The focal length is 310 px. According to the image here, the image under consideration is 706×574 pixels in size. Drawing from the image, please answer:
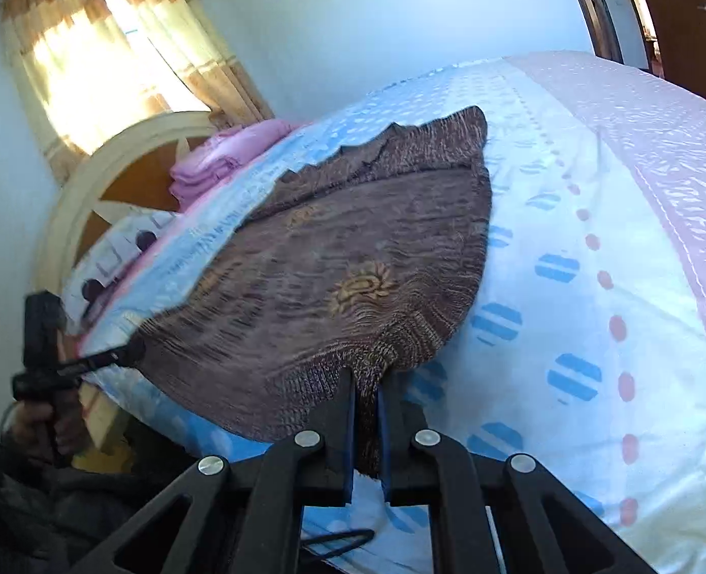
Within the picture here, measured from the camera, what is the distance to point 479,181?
9.71 inches

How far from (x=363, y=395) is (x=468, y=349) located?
0.075m

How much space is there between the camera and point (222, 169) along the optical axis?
3.626 ft

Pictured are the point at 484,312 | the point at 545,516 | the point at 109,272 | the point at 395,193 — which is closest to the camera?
the point at 545,516

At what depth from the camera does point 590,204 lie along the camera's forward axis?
16.6 cm

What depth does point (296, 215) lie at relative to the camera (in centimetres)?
38.5

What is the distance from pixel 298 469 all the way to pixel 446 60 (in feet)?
7.217

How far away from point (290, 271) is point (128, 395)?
285 millimetres

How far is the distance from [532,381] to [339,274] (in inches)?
6.33

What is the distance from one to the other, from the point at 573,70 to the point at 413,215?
2.131ft

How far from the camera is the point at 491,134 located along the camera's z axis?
32.6 centimetres

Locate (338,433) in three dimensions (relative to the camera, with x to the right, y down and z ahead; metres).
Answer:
(-0.004, 0.040, 0.078)

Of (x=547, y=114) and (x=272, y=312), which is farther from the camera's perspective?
(x=547, y=114)

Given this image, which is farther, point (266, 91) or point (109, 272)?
point (266, 91)

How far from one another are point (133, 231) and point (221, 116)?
0.970 meters

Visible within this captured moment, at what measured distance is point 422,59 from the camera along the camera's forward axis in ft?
5.231

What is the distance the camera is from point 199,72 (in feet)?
4.046

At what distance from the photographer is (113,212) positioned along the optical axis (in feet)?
3.203

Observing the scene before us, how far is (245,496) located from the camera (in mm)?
60

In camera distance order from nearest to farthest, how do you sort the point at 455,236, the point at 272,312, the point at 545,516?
the point at 545,516, the point at 455,236, the point at 272,312

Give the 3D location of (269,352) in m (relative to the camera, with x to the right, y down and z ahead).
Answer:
(-0.061, 0.048, 0.217)

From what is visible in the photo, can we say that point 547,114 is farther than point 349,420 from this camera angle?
Yes

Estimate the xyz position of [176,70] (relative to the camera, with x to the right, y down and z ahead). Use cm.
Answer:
(-93.0, -113.2, 113.3)
